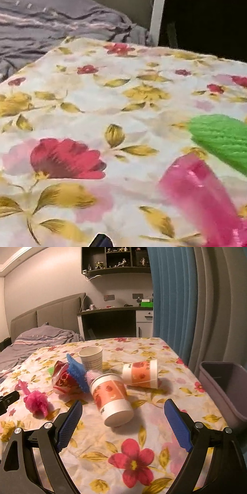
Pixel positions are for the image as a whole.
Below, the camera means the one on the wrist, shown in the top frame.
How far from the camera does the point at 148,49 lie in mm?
606

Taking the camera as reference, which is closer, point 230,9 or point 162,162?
point 162,162

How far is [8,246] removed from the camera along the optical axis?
7.21 inches

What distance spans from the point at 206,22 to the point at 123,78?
49.95 inches

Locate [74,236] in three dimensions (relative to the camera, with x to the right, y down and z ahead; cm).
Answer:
(-3.9, 7.8, 19.4)

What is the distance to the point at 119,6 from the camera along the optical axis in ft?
5.13

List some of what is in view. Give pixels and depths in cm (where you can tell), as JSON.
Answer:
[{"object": "green foam net", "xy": [243, 151]}, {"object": "floral cloth", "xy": [36, 202], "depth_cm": 22.2}]

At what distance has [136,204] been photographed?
22.2 cm

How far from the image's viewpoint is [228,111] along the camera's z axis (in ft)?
1.21

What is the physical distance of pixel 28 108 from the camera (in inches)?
14.19

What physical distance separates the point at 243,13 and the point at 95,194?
144.0cm

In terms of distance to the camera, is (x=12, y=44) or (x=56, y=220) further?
(x=12, y=44)

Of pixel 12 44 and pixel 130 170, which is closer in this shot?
pixel 130 170

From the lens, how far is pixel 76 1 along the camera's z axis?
1505mm

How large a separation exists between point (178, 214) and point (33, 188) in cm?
12.4

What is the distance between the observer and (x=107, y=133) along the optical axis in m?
0.31

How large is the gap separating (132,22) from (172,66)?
1.15 m

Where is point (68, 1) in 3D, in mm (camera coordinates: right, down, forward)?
(-347, -680, 1497)
